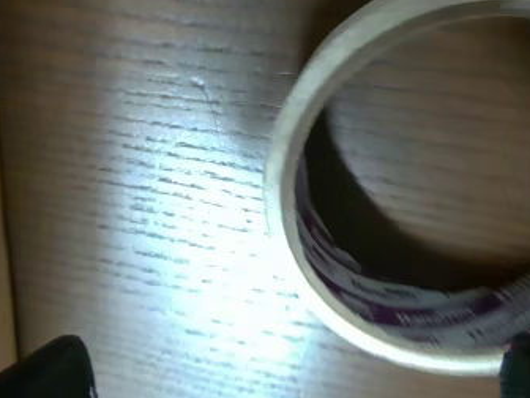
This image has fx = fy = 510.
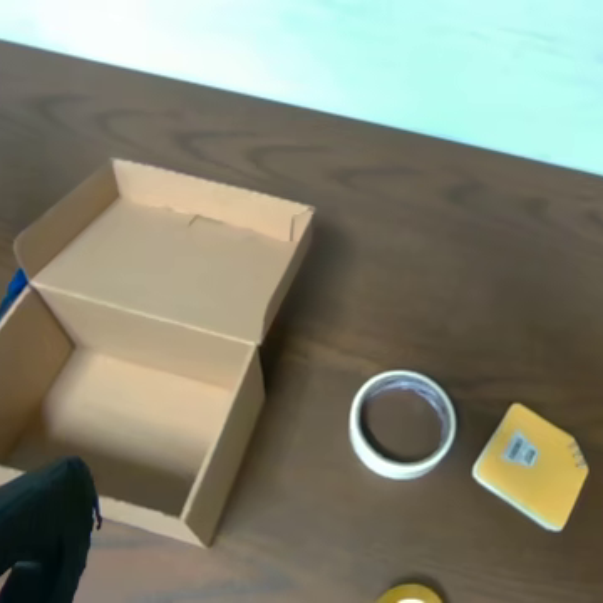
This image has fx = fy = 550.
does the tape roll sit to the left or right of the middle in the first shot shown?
right
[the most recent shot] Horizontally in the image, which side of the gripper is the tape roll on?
right
